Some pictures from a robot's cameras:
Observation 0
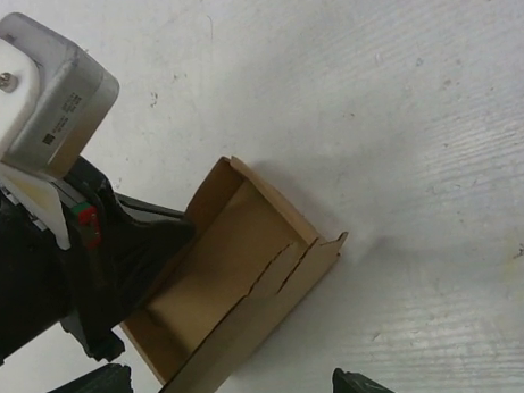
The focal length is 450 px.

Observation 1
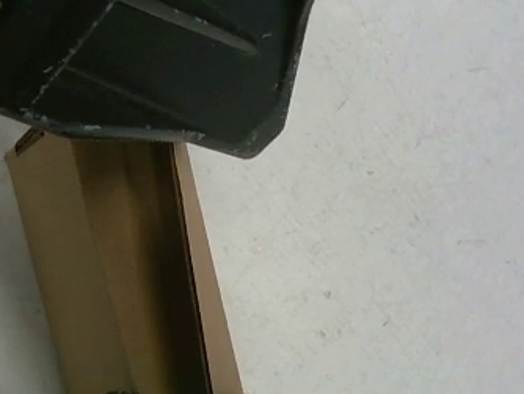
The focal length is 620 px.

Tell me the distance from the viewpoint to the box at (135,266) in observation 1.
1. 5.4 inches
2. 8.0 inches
1.
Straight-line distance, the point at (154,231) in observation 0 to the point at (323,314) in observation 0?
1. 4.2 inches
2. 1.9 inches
1.
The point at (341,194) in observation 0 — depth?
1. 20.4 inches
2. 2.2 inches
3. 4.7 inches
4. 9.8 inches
4.
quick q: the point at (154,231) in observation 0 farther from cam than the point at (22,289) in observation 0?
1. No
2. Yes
2.
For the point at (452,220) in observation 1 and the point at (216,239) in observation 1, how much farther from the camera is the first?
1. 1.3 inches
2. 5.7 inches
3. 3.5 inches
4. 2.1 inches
3.
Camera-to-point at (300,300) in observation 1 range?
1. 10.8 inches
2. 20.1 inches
1.
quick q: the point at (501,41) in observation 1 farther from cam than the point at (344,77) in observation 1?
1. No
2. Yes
2.
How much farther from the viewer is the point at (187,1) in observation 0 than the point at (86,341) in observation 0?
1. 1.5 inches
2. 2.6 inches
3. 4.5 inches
3.
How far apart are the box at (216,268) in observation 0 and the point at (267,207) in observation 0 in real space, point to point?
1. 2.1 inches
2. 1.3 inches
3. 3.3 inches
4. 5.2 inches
1.
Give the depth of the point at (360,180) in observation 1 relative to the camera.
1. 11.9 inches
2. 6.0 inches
1.
